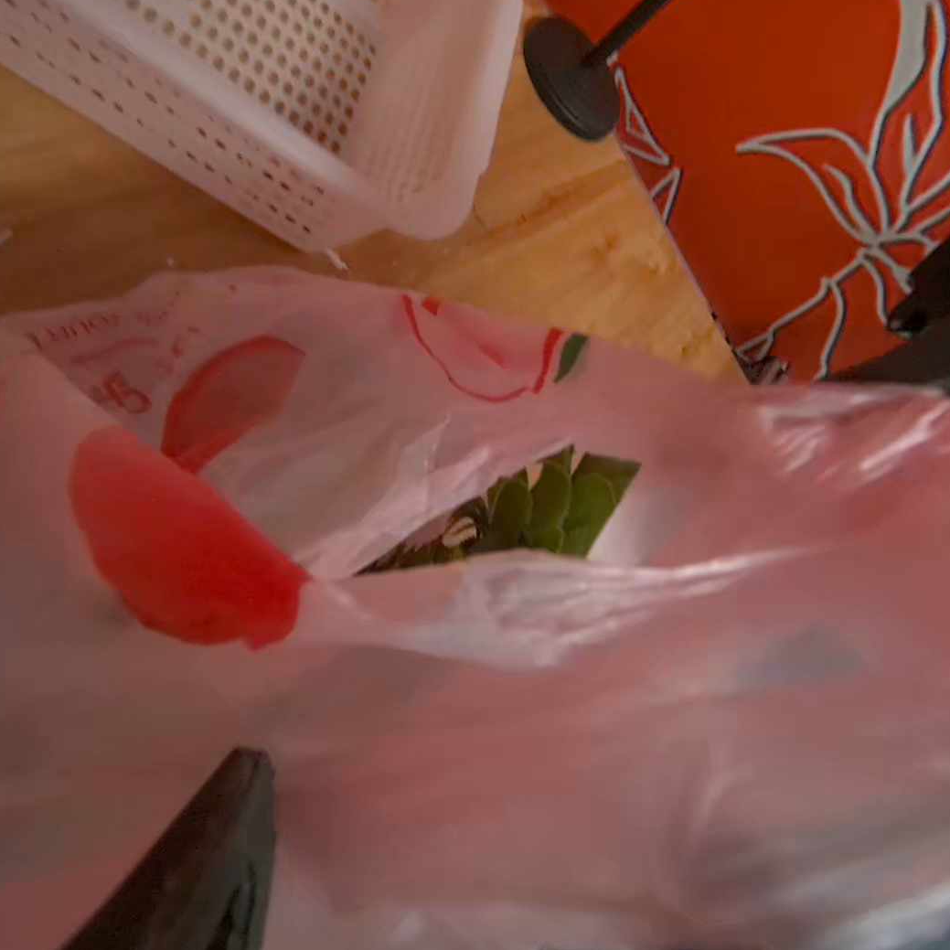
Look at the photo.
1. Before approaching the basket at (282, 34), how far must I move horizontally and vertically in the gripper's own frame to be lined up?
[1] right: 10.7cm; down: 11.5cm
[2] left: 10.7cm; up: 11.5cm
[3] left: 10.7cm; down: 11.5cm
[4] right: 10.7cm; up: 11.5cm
2
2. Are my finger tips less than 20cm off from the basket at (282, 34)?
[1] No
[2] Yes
1
